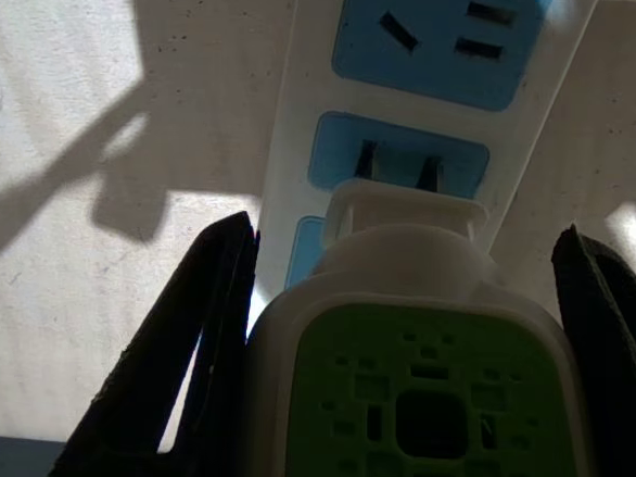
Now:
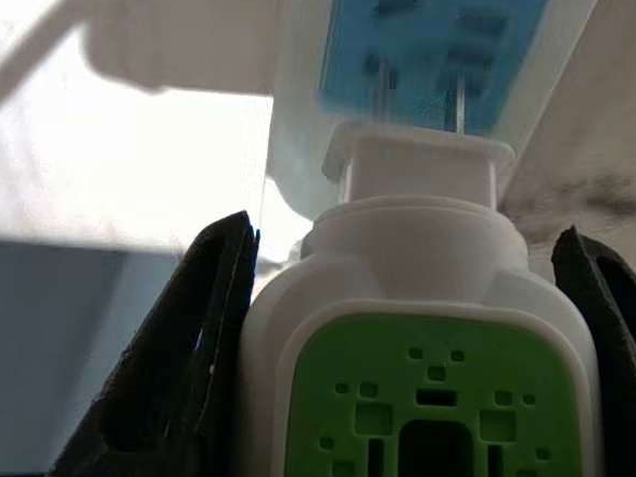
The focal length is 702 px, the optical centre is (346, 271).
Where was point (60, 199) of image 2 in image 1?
[43, 406]
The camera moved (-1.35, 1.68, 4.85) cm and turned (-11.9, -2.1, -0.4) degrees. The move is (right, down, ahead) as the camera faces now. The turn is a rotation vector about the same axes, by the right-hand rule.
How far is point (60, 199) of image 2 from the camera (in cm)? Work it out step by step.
Same point in image 1: (43, 406)
Lens distortion: small
Without the rotation = (43, 406) rotated by (11.9, 2.1, 0.4) degrees = (78, 256)
Parallax in y = 256 − 199 = 57 px
Pixels from centre = 256 − 271 = -15 px
Depth = (focal length × move down − pixels from centre × move ahead) ÷ parallax = (702 × 1.68 − (-15) × 4.85) ÷ 57 = (1179.36 − (-72.75)) ÷ 57 = 1252.11 ÷ 57 = 22.0 cm
